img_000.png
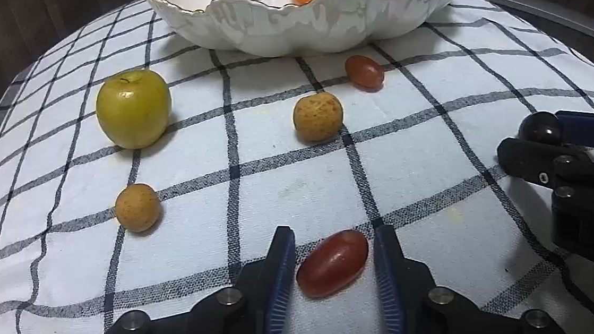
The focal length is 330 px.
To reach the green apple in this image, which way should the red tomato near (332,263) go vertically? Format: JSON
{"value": "up"}
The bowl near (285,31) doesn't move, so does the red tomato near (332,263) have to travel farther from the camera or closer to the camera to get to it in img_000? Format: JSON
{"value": "farther"}
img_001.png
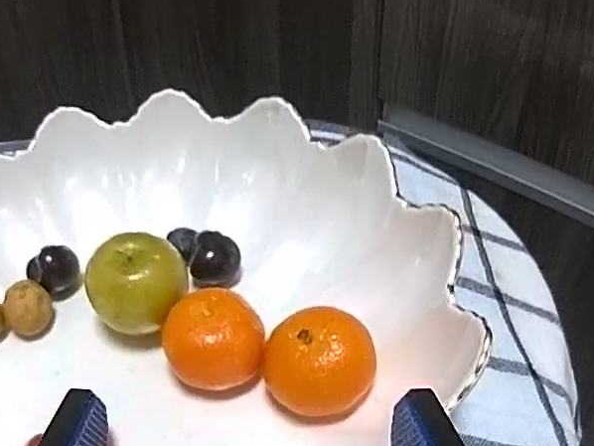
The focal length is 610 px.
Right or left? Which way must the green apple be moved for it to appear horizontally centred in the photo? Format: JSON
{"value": "right"}
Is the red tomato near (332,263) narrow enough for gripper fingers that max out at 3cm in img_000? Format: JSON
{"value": true}
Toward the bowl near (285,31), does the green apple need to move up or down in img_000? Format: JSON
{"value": "up"}
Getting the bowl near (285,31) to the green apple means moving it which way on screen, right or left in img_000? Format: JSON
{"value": "left"}
